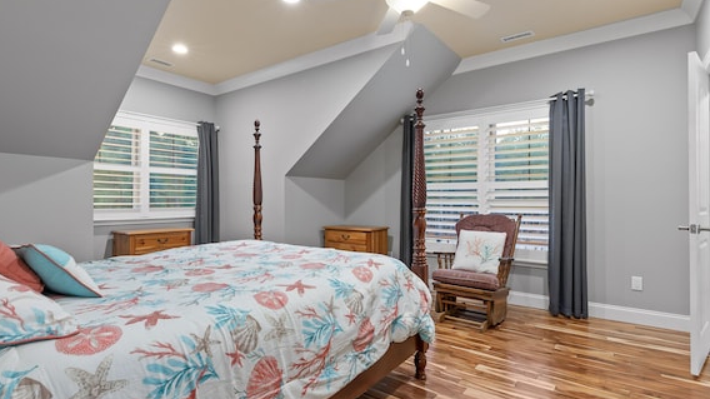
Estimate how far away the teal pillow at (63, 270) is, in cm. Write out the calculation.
Endpoints: (14, 249), (101, 296)
True size ≈ 37.9 cm
Size in pixels = √((101 - 14)² + (296 - 249)²) = 99 px
Focal length ≈ 400 px
Distance = focal length · true size / size in pixels = 400 · 37.9 / 99 = 153.1 cm
